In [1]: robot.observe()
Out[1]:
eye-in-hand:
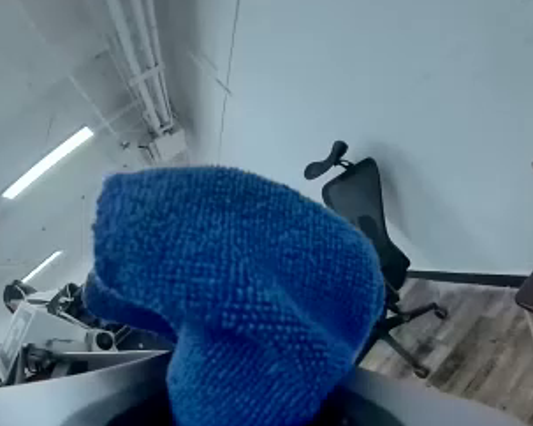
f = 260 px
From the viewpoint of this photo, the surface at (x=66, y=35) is 2.0m away.
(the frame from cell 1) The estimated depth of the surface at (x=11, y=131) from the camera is 2.2m.
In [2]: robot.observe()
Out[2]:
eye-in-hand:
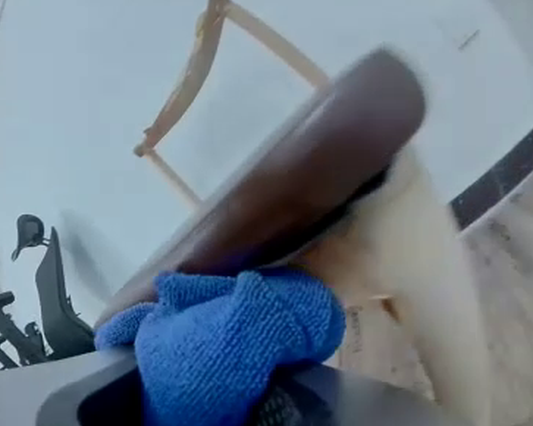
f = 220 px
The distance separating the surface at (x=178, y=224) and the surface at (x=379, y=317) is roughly 0.6m.
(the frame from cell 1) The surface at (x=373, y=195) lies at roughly 1.4m from the camera.
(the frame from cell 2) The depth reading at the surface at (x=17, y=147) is 0.8m.
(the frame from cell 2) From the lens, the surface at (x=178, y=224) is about 0.7m away.
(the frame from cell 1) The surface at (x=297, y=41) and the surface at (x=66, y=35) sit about 2.4m from each other.
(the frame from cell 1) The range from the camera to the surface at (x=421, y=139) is 1.1m.
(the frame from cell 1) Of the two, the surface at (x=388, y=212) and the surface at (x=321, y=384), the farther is the surface at (x=388, y=212).
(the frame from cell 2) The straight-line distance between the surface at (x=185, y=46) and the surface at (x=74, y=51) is 0.5m.
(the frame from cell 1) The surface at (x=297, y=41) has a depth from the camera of 1.4m.
